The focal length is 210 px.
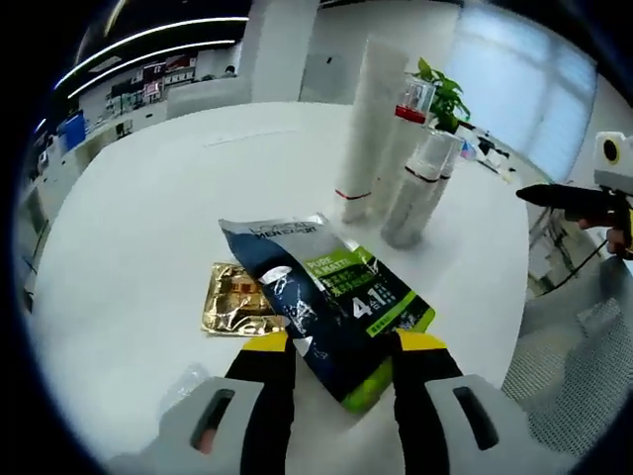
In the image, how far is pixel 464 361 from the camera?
0.128 m

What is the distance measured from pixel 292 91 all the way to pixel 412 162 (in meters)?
2.992

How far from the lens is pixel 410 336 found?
0.312ft

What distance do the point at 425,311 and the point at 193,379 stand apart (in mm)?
182

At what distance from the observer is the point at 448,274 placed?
0.649 ft

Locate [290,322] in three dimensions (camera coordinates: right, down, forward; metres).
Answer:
(-0.030, 0.050, 0.124)

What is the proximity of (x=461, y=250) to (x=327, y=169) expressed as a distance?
229mm

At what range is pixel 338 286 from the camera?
0.152 metres

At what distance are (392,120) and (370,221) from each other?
0.376 ft

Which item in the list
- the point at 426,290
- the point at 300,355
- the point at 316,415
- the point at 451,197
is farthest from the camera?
the point at 451,197

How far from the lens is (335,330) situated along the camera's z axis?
12.5cm

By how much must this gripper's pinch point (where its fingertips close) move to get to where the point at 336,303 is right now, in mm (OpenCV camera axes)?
(2, -9, 16)

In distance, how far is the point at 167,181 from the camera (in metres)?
0.230

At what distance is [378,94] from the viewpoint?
0.442ft

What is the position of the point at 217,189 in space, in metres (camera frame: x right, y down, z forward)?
(-0.156, -0.069, 0.233)

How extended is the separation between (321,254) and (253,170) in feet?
0.640

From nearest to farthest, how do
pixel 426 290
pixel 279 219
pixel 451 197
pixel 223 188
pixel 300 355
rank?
pixel 300 355
pixel 426 290
pixel 279 219
pixel 223 188
pixel 451 197

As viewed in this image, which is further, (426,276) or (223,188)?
(223,188)

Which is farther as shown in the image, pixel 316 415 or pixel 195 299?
pixel 195 299

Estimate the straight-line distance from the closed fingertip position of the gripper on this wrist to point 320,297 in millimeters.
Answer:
21

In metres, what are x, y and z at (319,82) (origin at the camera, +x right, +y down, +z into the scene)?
(-0.258, -2.405, 2.455)

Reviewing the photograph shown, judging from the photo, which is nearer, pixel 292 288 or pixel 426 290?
pixel 292 288

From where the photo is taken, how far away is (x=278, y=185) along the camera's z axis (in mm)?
260

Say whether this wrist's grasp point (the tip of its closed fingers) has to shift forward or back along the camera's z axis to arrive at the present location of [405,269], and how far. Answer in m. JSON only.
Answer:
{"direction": "forward", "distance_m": 0.068}

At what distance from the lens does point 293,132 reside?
0.449 m

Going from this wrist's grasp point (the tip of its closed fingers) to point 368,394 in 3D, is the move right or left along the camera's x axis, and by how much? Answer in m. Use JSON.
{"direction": "right", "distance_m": 0.022}

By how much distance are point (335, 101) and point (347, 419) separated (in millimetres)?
3182
